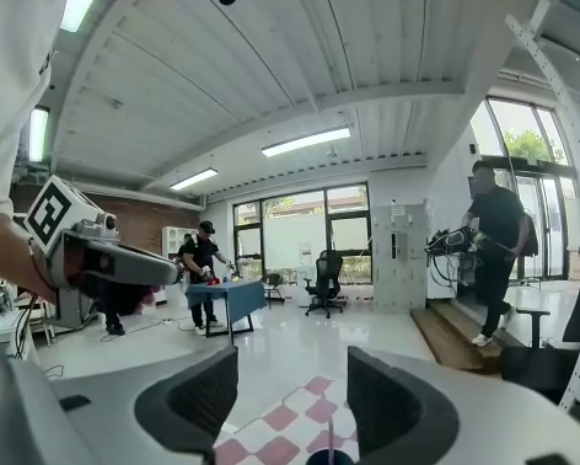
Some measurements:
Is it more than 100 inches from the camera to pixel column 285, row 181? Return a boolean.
True

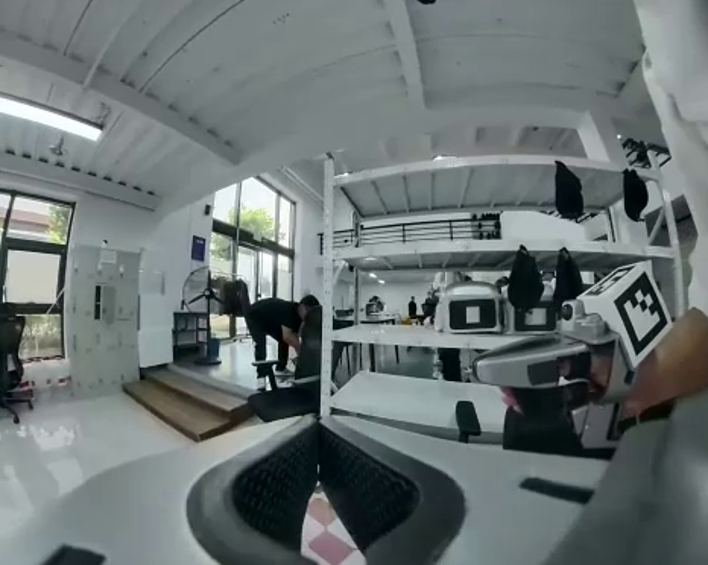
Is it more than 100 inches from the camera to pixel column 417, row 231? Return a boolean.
True

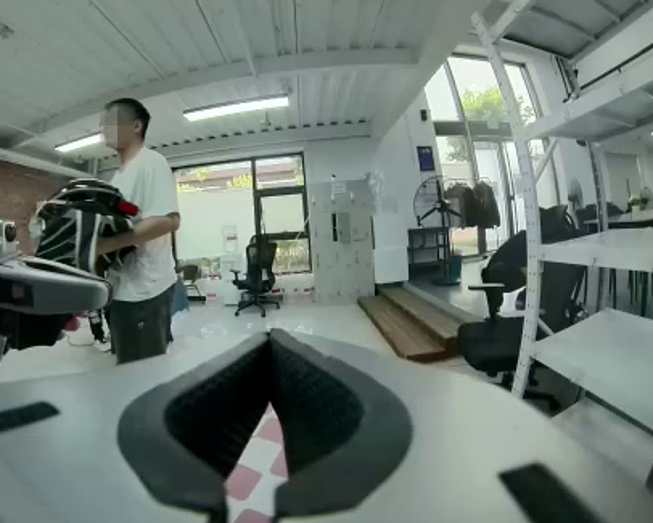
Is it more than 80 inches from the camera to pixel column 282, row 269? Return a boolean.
True

